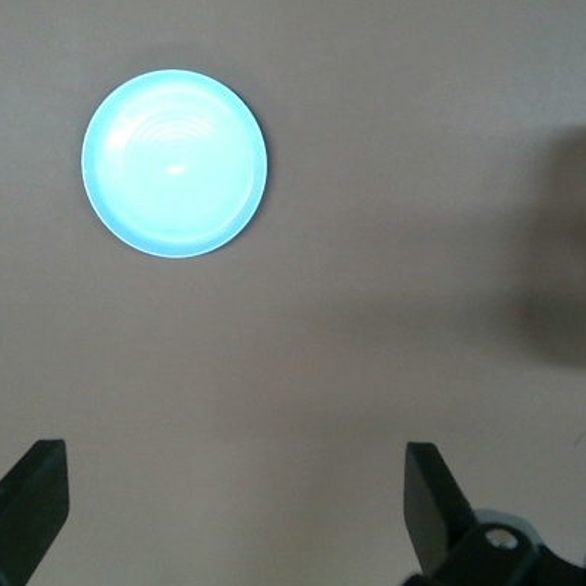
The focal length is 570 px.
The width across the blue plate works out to 7 inches.
